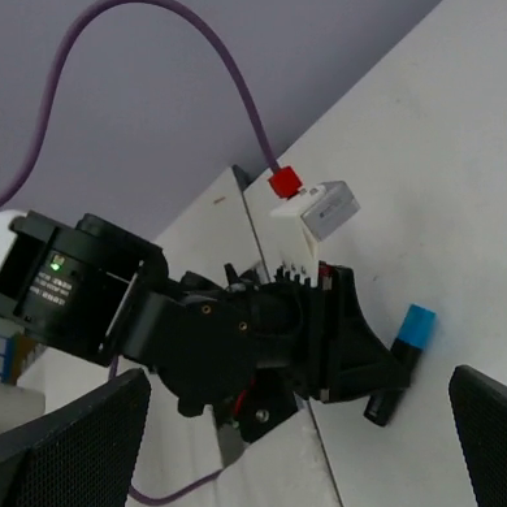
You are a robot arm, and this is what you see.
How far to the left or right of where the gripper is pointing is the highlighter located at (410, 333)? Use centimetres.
I'd say 8.7 cm to the right.

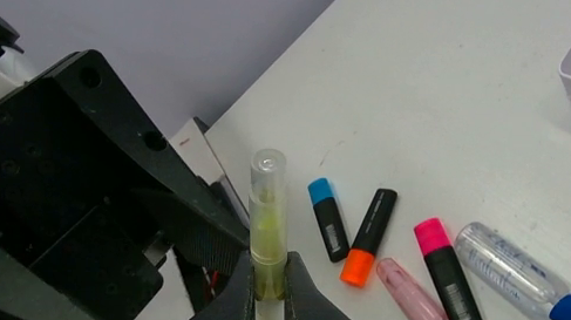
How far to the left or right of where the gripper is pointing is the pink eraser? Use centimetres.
I'd say 11.7 cm to the right.

